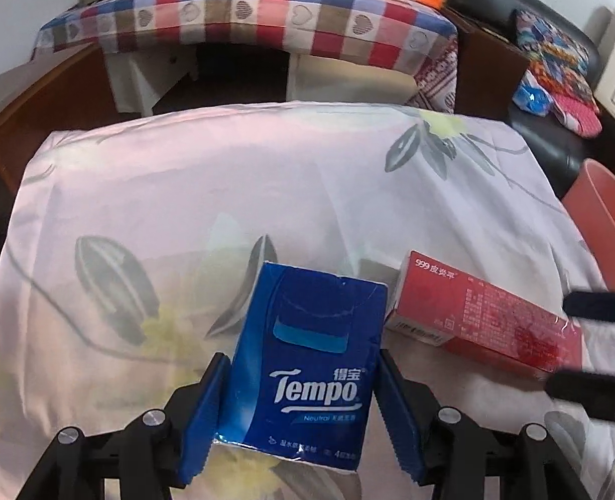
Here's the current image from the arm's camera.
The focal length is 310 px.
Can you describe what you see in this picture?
Your gripper's fingers are on either side of a blue Tempo tissue pack above a table with a floral cloth, with a red box lying nearby and some seating in the background.
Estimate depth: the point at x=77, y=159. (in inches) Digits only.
7.6
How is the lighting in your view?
Fairly bright and even.
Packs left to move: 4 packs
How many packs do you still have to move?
4 packs
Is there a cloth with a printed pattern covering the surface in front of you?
Yes, the surface is covered by a pale cloth with a leaf and flower print.
